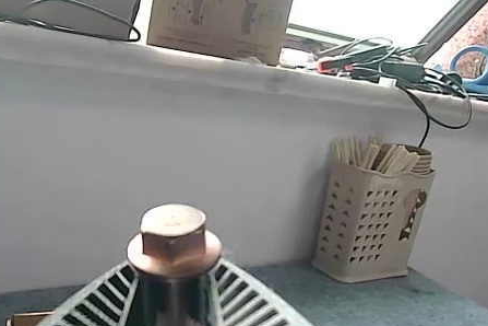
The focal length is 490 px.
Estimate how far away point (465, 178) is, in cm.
79.7
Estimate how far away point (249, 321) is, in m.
0.101
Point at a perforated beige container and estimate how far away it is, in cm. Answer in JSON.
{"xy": [372, 212], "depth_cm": 64.5}
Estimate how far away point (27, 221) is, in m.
0.497
